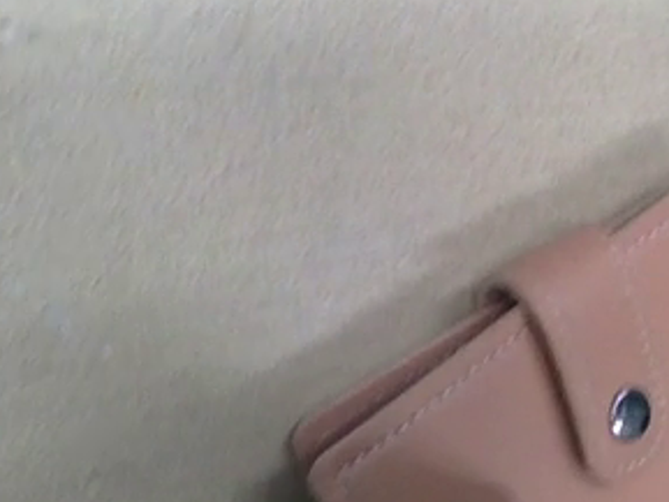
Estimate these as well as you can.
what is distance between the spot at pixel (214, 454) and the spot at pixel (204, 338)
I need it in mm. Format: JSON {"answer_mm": 19}
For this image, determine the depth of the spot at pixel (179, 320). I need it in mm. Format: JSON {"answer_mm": 140}
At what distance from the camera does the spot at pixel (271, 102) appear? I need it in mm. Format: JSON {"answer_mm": 145}
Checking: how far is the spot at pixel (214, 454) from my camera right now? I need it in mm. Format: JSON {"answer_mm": 143}
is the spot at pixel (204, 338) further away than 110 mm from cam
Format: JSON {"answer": true}
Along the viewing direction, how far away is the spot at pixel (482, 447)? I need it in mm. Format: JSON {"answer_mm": 141}
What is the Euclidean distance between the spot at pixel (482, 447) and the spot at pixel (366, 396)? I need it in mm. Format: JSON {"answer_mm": 21}
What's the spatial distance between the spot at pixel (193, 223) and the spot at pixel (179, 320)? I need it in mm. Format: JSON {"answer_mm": 15}
